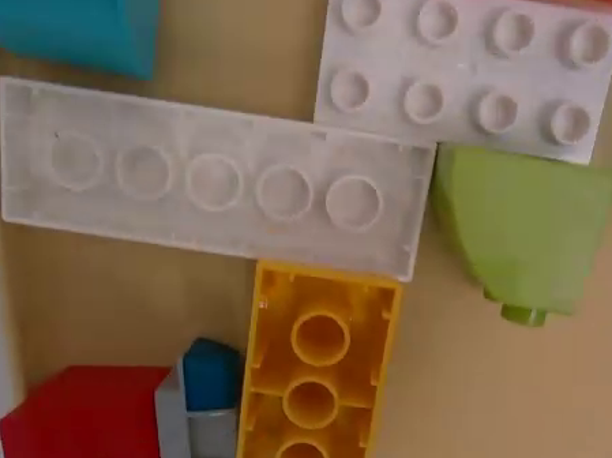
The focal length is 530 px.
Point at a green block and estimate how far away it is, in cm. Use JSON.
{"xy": [525, 217], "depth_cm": 10.4}
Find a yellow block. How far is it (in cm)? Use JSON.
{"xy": [322, 322], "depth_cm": 12.7}
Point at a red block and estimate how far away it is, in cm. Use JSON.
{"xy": [89, 420], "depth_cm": 12.6}
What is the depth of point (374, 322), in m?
0.125
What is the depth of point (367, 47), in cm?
11.6
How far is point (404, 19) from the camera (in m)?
0.113
